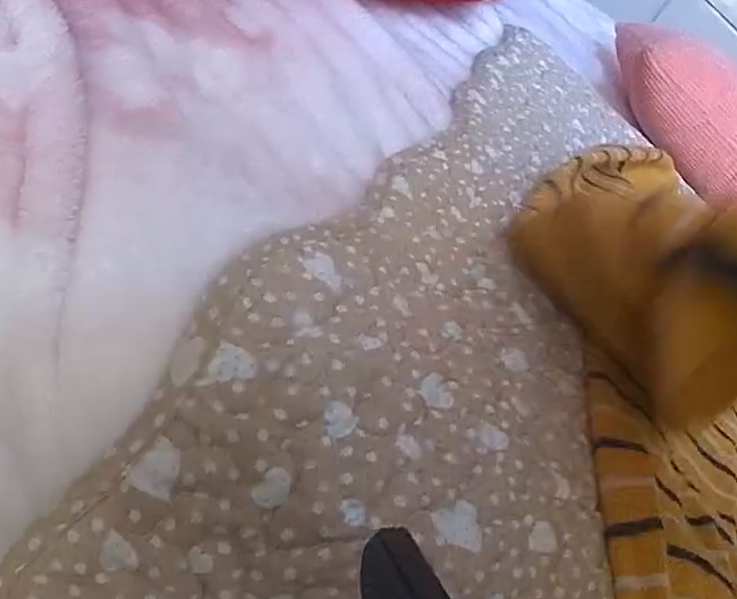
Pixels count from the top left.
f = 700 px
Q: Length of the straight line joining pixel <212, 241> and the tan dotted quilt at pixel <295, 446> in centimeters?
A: Roughly 7.5 cm in a straight line.
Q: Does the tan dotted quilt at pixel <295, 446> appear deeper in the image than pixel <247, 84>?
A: No.
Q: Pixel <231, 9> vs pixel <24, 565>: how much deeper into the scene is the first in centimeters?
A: The gap is 21.4 cm.
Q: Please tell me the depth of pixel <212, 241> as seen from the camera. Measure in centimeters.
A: Roughly 22.9 cm from the viewpoint.
